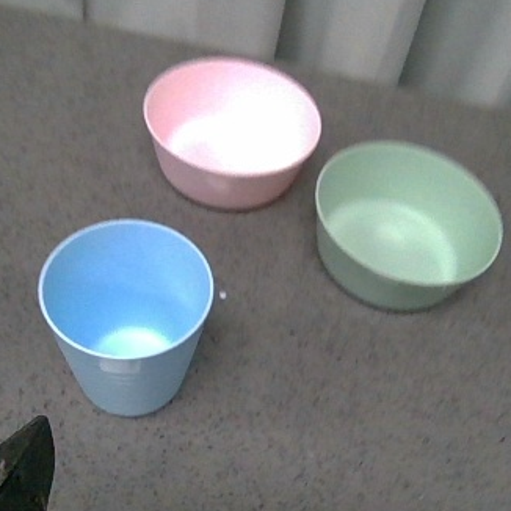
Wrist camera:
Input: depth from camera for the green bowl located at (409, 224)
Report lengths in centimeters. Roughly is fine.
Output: 44 centimeters
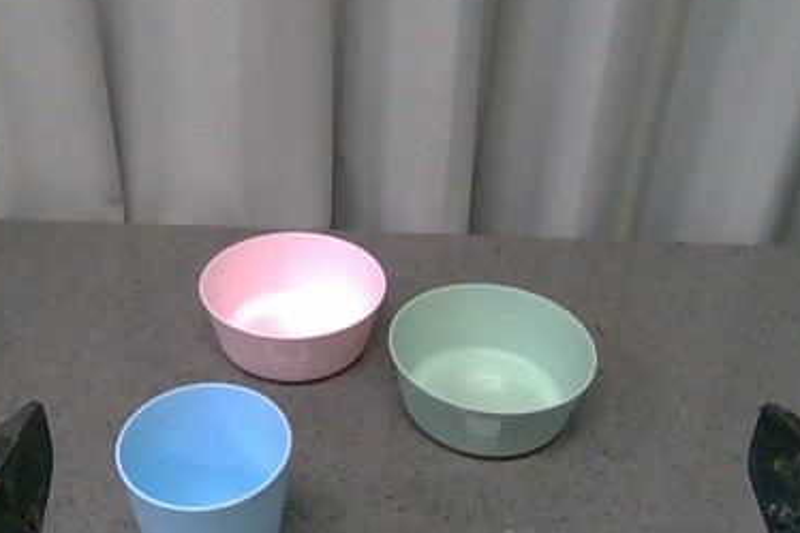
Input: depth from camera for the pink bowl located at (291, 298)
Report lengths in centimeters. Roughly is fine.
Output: 61 centimeters
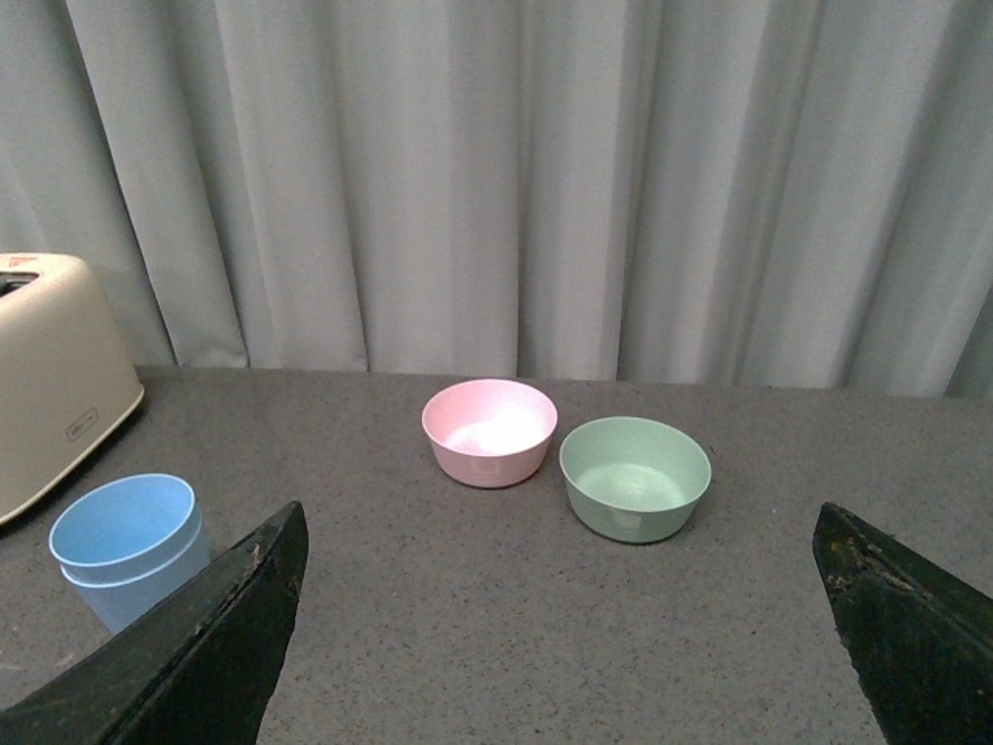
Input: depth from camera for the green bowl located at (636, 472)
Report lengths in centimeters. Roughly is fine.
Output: 54 centimeters
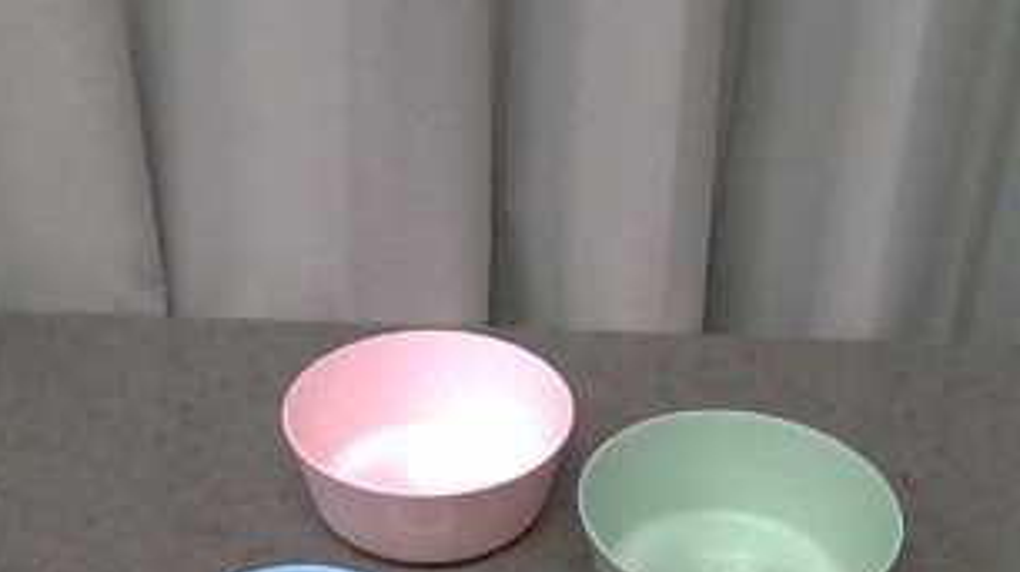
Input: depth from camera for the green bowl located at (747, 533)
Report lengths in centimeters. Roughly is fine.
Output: 55 centimeters
